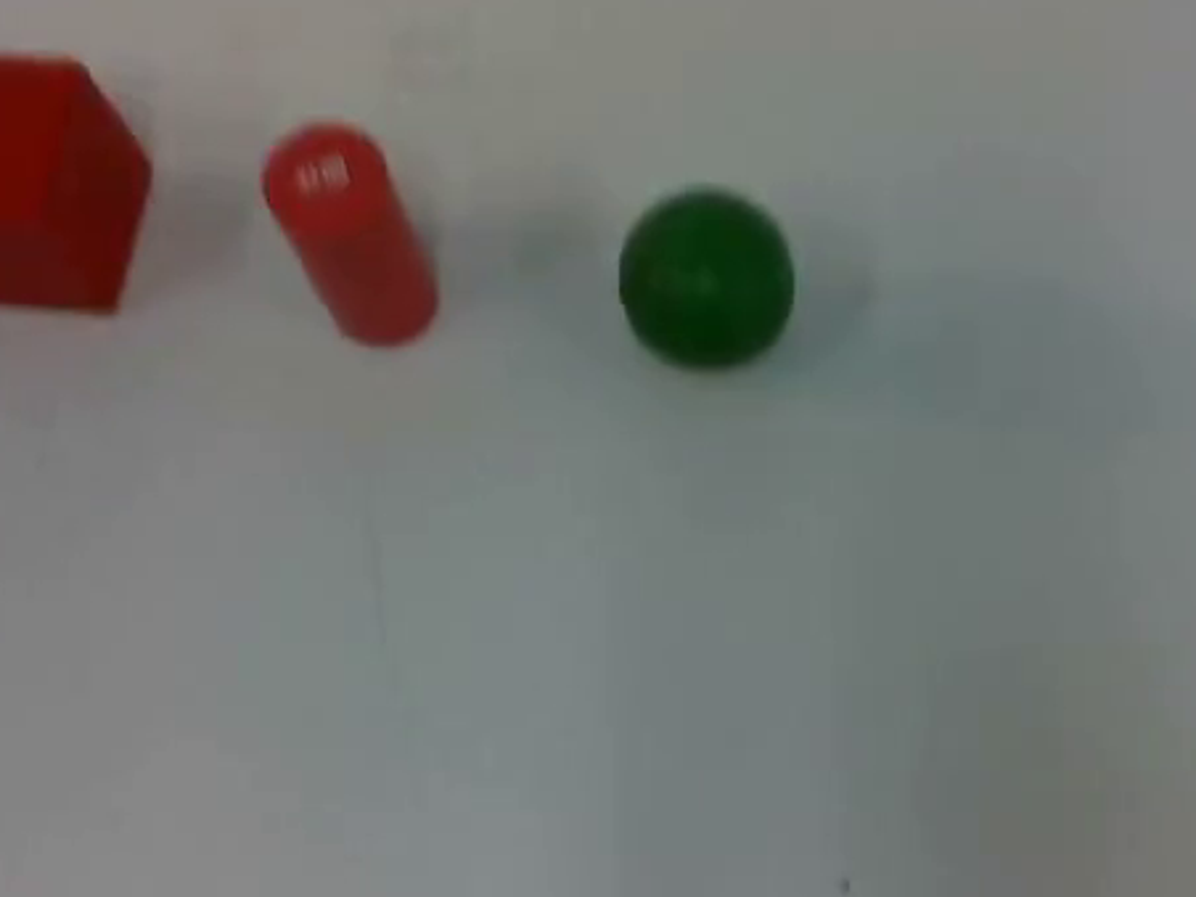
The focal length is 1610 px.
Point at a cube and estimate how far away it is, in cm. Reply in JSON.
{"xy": [11, 170], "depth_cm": 38.6}
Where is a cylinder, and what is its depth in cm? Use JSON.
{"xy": [334, 202], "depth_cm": 37.1}
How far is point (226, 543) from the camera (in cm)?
40.9
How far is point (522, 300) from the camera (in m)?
0.429
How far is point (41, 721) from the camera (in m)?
0.395
